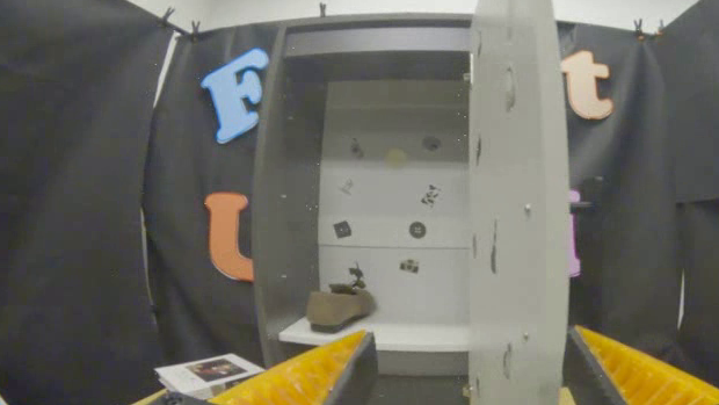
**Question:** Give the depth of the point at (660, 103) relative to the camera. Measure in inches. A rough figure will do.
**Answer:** 30

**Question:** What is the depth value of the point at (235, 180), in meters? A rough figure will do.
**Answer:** 1.02

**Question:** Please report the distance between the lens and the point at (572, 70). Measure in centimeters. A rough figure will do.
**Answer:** 81

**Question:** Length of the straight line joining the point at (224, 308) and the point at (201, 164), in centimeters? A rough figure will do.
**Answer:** 47

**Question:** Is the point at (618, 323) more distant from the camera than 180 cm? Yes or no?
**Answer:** No.

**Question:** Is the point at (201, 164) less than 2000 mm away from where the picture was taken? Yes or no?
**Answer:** Yes.

